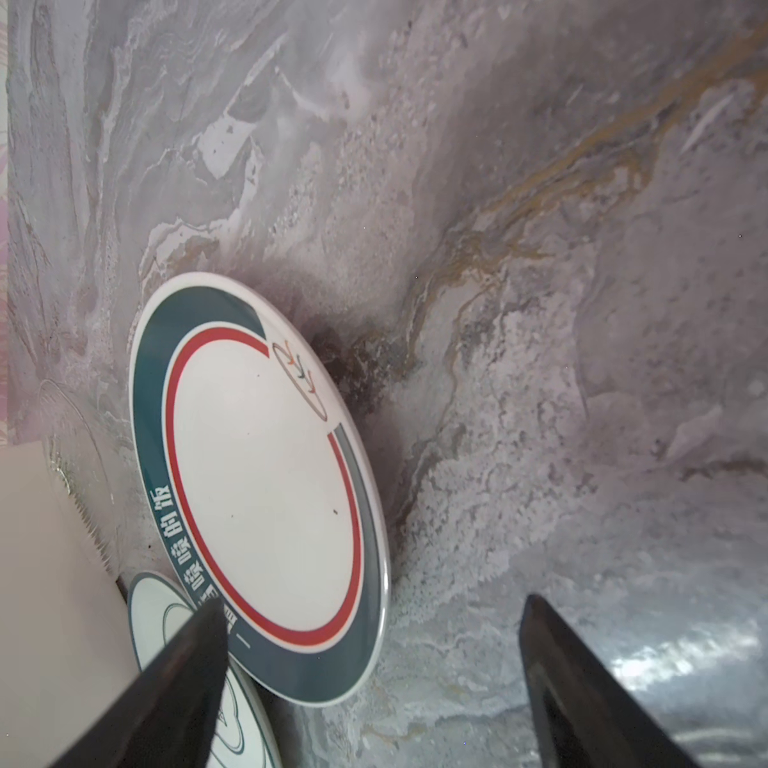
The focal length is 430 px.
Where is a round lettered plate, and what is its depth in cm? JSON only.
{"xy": [258, 481], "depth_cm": 20.1}
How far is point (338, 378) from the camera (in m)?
0.16
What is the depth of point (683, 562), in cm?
10.0
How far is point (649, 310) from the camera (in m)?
0.10
